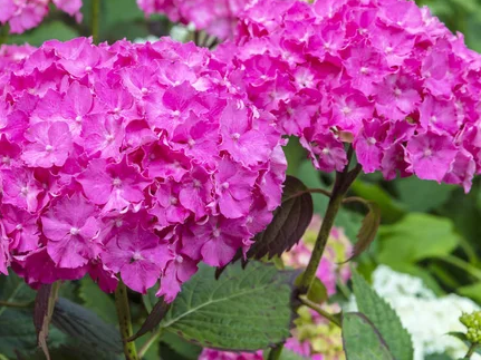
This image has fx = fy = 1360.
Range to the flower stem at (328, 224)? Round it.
67 cm.

